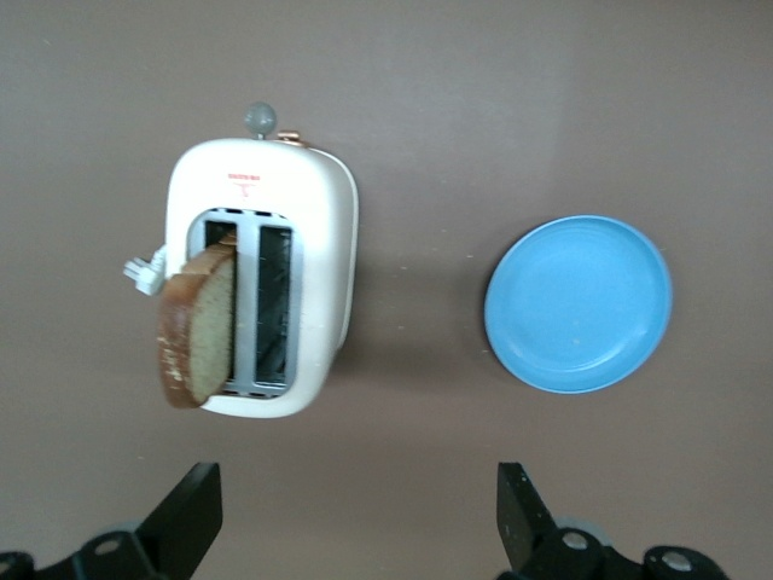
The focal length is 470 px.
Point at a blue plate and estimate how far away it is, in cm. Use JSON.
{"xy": [577, 299], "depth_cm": 51.8}
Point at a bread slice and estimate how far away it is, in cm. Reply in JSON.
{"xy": [197, 296], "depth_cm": 29.9}
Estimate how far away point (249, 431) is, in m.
0.568
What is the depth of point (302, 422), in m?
0.564
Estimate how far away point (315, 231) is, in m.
0.349
